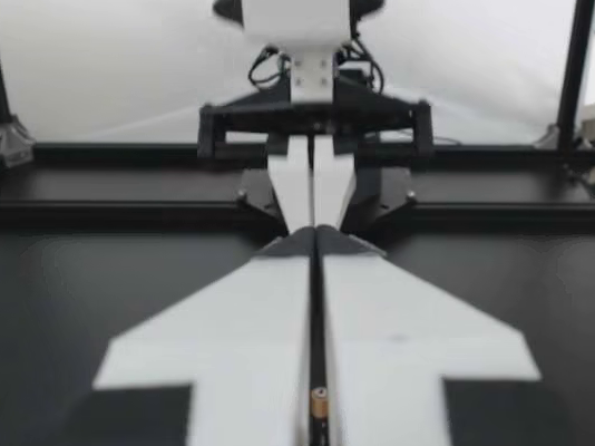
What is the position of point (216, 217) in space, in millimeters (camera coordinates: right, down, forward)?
(-88, -6, 780)

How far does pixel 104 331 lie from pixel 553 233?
454 millimetres

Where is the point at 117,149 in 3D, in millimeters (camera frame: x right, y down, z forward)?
(-230, -94, 918)

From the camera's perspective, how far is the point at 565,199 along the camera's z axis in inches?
31.46

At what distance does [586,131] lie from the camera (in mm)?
990

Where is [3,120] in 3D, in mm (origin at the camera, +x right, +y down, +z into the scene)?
(-380, -133, 934)

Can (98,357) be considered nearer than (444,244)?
Yes

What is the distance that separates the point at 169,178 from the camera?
0.872 metres

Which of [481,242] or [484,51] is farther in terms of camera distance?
[484,51]

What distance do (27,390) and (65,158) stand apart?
430 mm

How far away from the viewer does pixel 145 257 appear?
72.0 cm

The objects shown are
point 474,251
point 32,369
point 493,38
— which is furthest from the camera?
point 493,38

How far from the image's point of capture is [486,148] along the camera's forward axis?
0.888 metres

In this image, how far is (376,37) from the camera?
0.886 m

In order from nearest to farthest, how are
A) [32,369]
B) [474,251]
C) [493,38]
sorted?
1. [32,369]
2. [474,251]
3. [493,38]

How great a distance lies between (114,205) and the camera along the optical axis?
2.569ft

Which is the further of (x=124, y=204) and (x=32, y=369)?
(x=124, y=204)

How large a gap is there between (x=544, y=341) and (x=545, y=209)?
0.687 ft

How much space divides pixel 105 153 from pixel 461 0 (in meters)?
0.487

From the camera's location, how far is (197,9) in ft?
2.899

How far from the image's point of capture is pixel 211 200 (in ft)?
2.675

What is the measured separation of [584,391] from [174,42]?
636mm

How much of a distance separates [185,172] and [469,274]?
1.266ft
